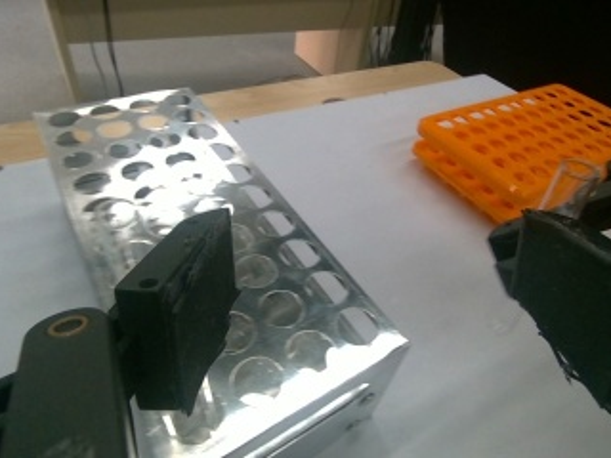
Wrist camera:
(1) Depth-wise, which is further back, the point at (352, 191) or the point at (199, 54)? Reply in plain English.
Solution: Looks like the point at (199, 54).
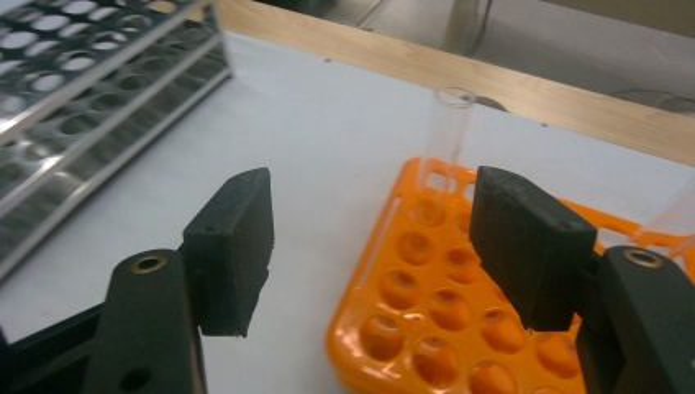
(2) Depth-wise, which is further back, the point at (110, 151) or the point at (553, 250)? Reply in plain English.
Solution: Looks like the point at (110, 151).
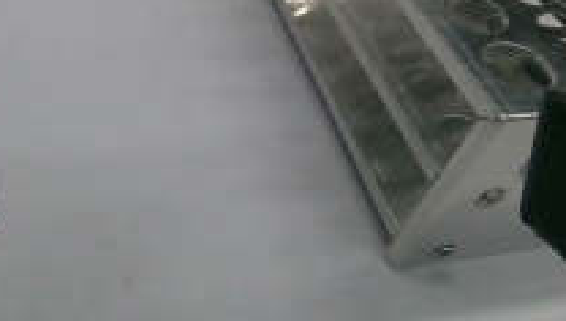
(3) Depth-wise, which is further back, the point at (58, 189) or the point at (325, 44)? Reply in plain English.
Solution: Looks like the point at (325, 44).
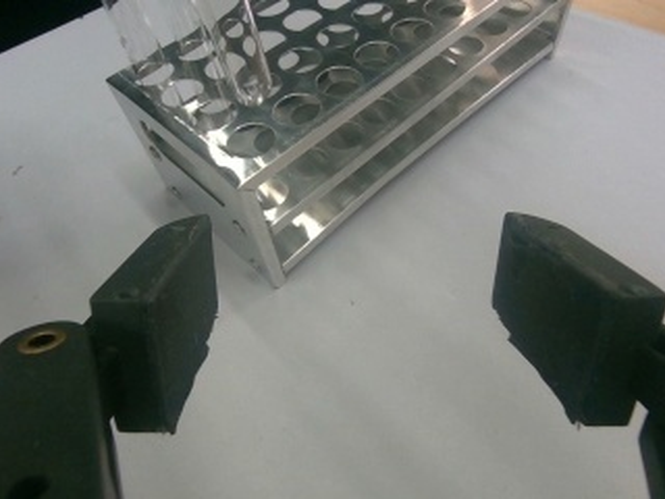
(4) Depth-wise, which is further back, the point at (329, 435) or the point at (657, 134)? Reply in plain English.
Solution: Looks like the point at (657, 134).
